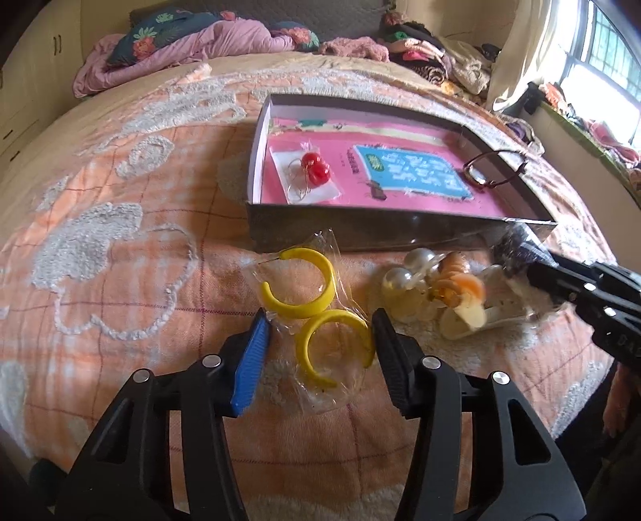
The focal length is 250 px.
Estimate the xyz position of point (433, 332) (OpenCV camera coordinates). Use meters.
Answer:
(0.069, 0.046, 0.134)

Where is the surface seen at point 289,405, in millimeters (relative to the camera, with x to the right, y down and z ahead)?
(-15, 72, 102)

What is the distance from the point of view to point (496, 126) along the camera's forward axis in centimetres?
51.4

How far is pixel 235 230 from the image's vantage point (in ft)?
0.519

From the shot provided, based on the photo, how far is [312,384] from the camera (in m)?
0.104

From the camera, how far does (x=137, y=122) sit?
29.6 centimetres

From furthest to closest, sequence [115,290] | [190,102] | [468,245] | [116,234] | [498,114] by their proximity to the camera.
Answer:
[498,114] → [190,102] → [468,245] → [116,234] → [115,290]

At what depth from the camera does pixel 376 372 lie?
11.6 centimetres

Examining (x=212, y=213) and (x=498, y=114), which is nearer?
(x=212, y=213)

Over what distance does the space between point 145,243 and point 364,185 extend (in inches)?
7.05

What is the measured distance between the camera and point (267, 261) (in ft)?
0.459

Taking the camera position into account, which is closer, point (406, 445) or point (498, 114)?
point (406, 445)

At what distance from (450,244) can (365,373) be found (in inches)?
4.51

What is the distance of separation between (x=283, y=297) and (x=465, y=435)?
5.23 inches

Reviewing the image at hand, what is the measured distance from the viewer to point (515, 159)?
371 mm

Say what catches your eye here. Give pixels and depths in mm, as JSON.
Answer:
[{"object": "shallow box", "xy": [361, 233], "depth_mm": 145}]

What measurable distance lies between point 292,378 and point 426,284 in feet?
0.278

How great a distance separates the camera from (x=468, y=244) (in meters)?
0.172
